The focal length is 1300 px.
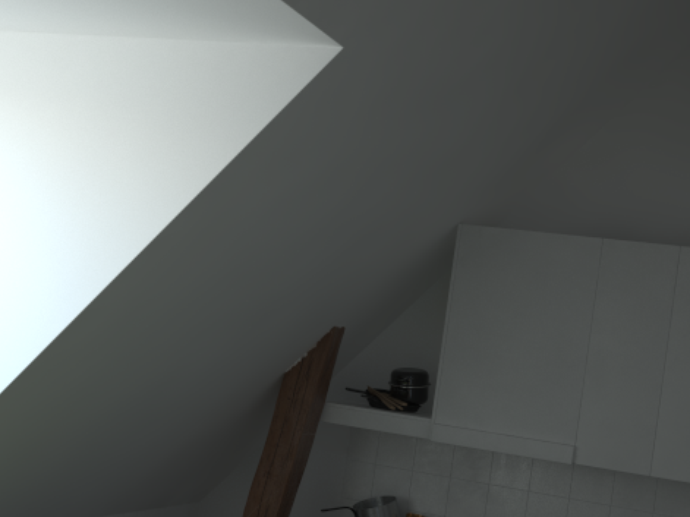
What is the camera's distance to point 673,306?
5097 mm

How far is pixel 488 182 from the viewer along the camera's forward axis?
17.3 feet

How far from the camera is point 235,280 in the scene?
428 centimetres

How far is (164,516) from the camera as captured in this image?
587 centimetres

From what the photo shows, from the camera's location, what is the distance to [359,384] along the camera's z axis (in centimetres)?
598

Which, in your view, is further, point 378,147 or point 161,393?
point 161,393

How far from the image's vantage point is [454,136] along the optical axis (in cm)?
460

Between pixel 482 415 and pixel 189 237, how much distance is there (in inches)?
77.0

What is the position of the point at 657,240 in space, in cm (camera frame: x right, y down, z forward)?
(133, -7, 560)

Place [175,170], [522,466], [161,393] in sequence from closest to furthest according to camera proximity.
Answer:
[175,170], [161,393], [522,466]

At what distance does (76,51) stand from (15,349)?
88 cm

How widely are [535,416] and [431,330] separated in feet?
2.70

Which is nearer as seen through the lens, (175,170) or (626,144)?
(175,170)

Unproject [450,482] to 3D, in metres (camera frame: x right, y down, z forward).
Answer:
(0.47, 1.00, 5.79)

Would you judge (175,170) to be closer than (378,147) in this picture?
Yes

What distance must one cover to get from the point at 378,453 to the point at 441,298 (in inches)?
30.1

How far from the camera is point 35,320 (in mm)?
3734

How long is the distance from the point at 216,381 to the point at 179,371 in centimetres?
38

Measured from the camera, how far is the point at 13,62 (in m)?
3.85

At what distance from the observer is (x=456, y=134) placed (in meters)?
4.58

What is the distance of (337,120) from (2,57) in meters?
1.02

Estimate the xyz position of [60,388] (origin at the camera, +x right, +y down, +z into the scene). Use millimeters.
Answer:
(-886, 407, 4012)

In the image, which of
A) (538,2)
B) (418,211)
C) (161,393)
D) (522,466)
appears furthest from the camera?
(522,466)
